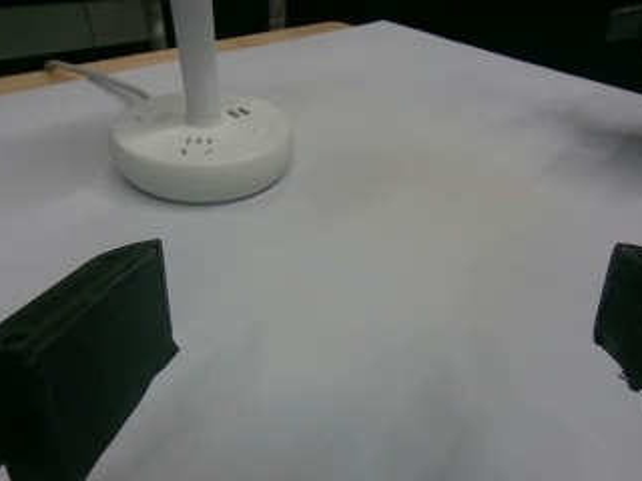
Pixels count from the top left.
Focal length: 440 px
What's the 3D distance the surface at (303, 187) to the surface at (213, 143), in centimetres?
6.5
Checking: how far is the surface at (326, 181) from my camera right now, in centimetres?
30.5
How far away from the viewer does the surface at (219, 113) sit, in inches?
11.5
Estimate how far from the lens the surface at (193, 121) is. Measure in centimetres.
28.5
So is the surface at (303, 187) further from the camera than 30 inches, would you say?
no
